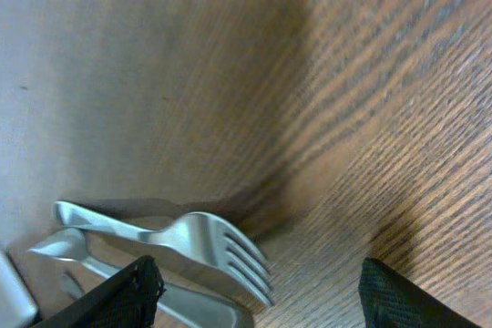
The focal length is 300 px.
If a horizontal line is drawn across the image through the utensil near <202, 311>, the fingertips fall above it.
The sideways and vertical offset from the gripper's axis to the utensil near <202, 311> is 2.6 cm left and 5.2 cm down.
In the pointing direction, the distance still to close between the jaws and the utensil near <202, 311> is 2.6 cm.
